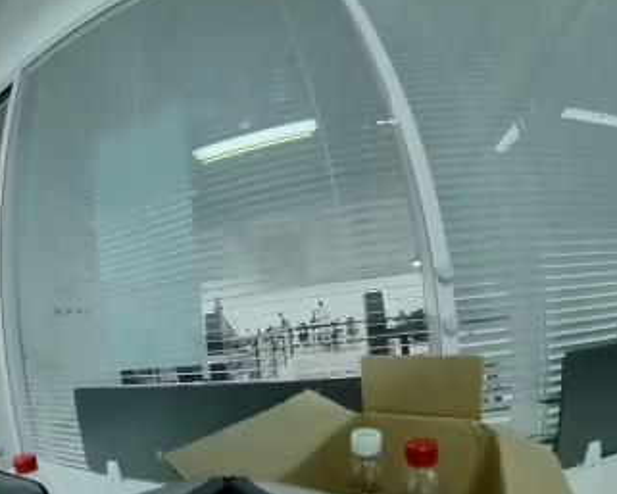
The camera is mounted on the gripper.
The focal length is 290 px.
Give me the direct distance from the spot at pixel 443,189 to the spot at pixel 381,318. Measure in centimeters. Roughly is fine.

They're about 29 centimeters apart.

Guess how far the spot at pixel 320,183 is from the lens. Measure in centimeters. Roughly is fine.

Estimated at 66 centimeters.

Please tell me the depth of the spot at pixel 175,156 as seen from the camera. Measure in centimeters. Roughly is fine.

71 centimeters from the camera.

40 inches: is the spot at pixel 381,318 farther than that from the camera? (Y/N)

N

